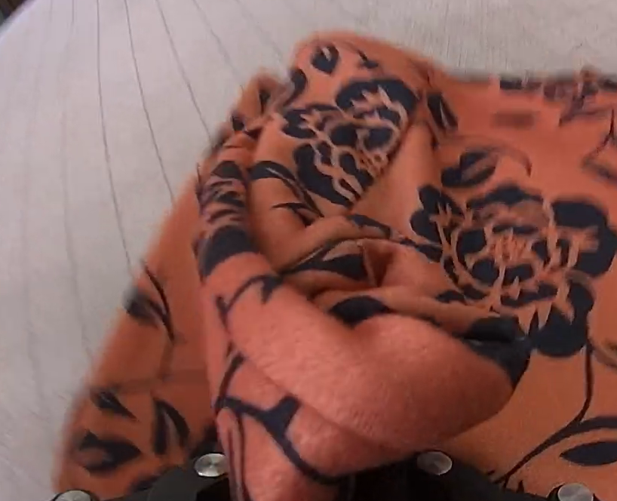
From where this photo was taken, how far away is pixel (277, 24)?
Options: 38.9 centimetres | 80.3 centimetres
38.9 centimetres

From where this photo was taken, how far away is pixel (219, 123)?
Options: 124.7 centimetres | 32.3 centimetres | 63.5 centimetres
32.3 centimetres

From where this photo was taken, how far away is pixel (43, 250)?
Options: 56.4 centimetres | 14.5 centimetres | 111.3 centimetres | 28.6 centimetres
28.6 centimetres

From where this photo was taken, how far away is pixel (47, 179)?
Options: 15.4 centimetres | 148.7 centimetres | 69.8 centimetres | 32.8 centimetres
32.8 centimetres

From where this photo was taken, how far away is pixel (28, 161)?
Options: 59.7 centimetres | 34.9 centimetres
34.9 centimetres

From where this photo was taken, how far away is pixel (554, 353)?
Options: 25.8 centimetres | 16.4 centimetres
16.4 centimetres

